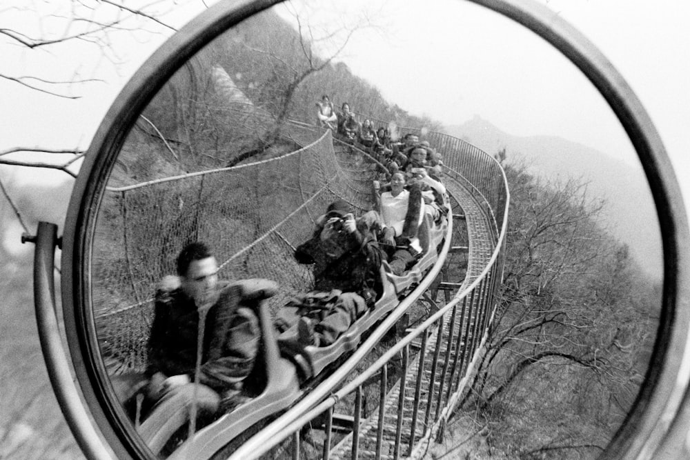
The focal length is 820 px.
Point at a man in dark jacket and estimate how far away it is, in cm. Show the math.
Location: (181, 342)
Endpoints: (158, 450), (212, 255)
Span in the image = sqrt((212 - 158)**2 + (450 - 255)**2) = 202 px
Actual span ~ 116.6 cm
Distance = focal length * actual span / span in the image = 820 * 116.6 / 202 = 473.3 cm
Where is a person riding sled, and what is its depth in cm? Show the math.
Location: (333, 280)
Endpoints: (307, 345), (357, 221)
Span in the image = sqrt((357 - 307)**2 + (345 - 221)**2) = 134 px
Actual span ~ 75.5 cm
Distance = focal length * actual span / span in the image = 820 * 75.5 / 134 = 462.0 cm
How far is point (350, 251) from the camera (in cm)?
462.6
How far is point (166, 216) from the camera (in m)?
4.906
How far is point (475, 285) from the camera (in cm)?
452.8
